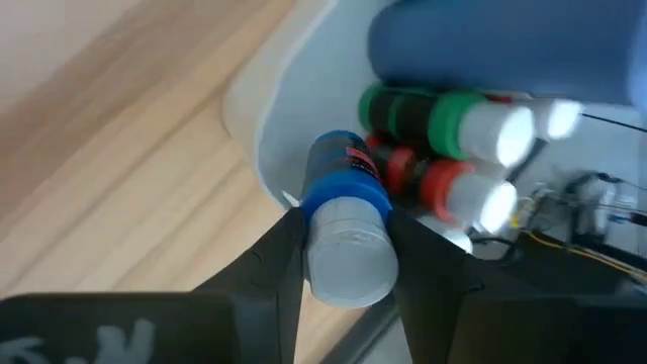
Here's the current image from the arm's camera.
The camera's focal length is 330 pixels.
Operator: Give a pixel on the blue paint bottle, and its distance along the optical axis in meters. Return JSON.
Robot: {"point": [344, 184], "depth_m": 0.100}
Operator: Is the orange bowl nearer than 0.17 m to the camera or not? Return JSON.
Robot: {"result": null}
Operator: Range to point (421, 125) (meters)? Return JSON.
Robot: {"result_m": 0.167}
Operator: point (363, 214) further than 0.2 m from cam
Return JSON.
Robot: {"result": false}
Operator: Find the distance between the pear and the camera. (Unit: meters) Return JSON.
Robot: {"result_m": null}
